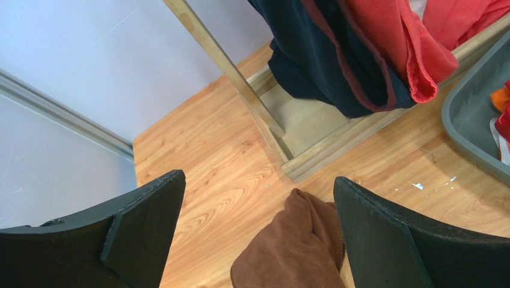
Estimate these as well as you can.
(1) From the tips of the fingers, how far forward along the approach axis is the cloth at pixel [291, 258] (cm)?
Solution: 2.3 cm
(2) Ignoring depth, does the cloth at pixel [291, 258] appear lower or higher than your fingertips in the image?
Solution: Lower
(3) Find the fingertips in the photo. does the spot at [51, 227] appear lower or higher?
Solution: Lower
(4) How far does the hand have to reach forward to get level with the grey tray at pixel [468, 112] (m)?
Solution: 0.195 m
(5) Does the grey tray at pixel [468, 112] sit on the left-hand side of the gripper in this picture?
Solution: No
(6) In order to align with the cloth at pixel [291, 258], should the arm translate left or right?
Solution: Right
